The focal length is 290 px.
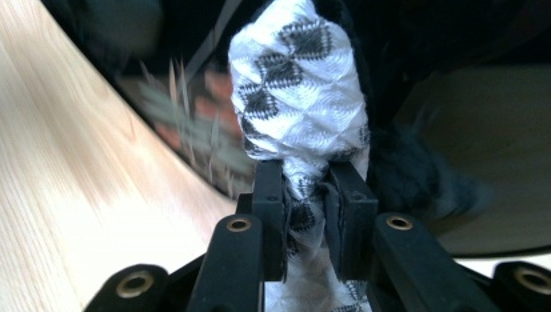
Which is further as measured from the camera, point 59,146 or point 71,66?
point 71,66

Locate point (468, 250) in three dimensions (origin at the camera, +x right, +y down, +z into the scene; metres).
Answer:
(0.100, 0.049, 0.148)

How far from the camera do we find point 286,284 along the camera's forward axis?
92 millimetres

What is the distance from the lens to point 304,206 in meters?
0.087

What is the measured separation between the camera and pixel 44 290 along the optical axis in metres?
0.153

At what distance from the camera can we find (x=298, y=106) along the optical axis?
78 mm

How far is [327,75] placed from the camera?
0.074m

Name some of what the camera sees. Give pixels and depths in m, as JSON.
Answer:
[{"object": "white diamond-patterned cloth", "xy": [294, 96], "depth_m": 0.077}]

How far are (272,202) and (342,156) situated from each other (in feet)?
0.092

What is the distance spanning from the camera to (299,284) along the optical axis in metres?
0.092

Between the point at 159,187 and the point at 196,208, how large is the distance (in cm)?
2.9

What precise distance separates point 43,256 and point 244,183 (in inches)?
4.83

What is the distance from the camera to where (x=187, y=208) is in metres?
0.170

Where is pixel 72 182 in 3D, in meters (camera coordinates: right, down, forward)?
(-0.128, 0.016, 0.183)

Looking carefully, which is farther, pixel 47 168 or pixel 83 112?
pixel 83 112

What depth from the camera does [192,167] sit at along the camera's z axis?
0.591ft

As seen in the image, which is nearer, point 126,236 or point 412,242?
point 412,242

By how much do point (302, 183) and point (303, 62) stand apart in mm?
35
